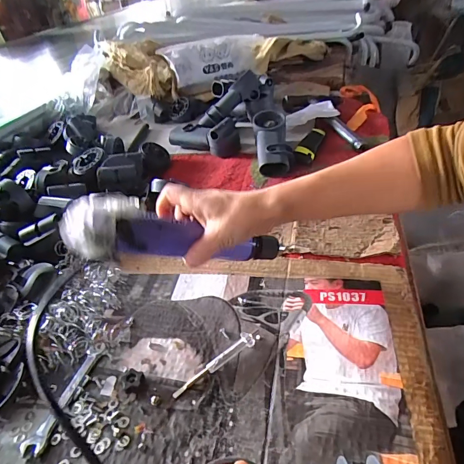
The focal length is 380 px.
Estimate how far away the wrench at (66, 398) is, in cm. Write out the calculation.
Opposite edges: (101, 351), (26, 457)
Physical size parallel to the image plane ≈ 12.8 cm
Size in pixels = √((101 - 26)² + (457 - 351)²) = 130 px
Depth = focal length · physical size / size in pixels = 380 · 12.8 / 130 = 37.4 cm
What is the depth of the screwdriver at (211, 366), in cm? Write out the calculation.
Opposite edges: (172, 395), (259, 335)
Physical size parallel to the image plane ≈ 10.8 cm
Size in pixels = √((259 - 172)² + (395 - 335)²) = 106 px
Depth = focal length · physical size / size in pixels = 380 · 10.8 / 106 = 38.7 cm
